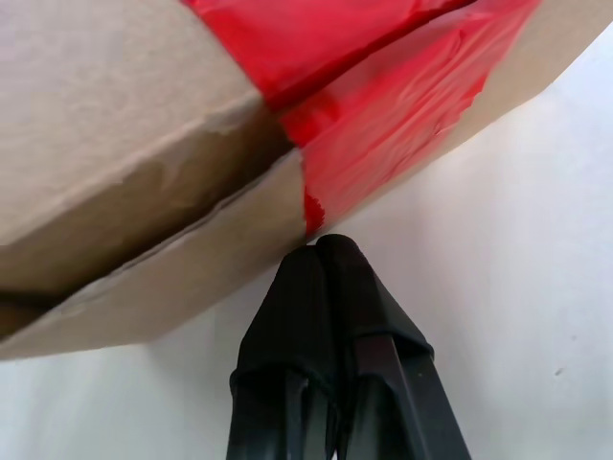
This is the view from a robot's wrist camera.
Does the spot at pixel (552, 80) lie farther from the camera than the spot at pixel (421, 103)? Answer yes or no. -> yes
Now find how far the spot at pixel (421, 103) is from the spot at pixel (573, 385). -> 7.4cm
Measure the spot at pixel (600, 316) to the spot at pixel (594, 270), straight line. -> 1.1cm
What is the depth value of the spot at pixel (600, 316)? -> 9.0cm
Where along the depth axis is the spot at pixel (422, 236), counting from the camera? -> 9.8cm
